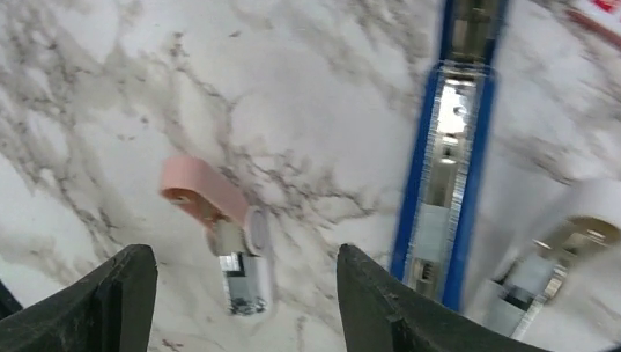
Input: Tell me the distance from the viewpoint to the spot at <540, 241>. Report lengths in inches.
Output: It's roughly 8.1 in from the lens.
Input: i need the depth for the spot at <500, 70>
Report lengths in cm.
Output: It's roughly 23.9 cm from the lens.
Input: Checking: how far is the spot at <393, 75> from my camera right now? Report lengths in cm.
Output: That's 25.2 cm.
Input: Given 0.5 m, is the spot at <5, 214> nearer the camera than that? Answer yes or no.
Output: yes
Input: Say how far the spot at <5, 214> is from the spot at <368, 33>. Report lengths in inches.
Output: I'd say 10.7 in.
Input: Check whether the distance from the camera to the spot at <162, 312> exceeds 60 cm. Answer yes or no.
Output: no
